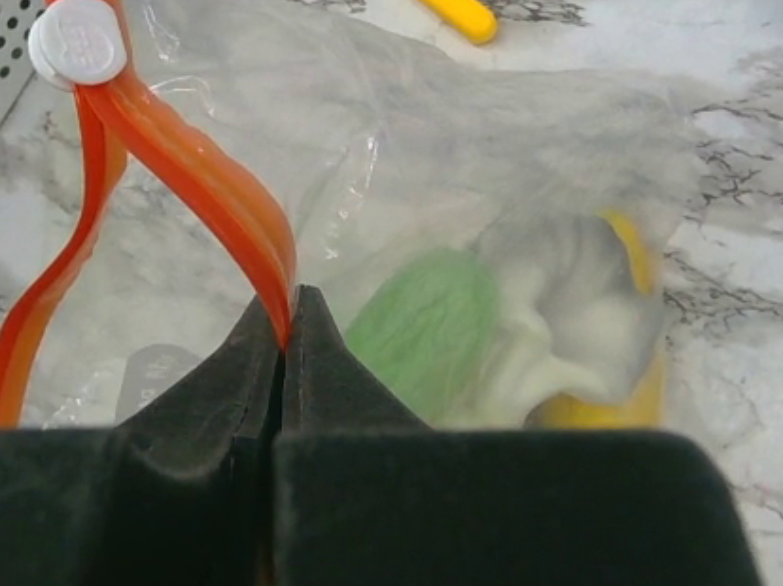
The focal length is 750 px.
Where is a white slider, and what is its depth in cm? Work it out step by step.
Position in the image: (76, 42)
Edges: (29, 56), (120, 29)
Apparent span = √((120 − 29)² + (56 − 29)²) = 95 px
Real span ≈ 1.4 cm
Distance from the camera = focal length × real span / apparent span = 750 × 1.4 / 95 = 11.1 cm
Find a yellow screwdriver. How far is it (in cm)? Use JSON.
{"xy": [454, 4], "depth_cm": 38.9}
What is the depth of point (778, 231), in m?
0.319
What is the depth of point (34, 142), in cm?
49.2
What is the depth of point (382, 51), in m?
0.415
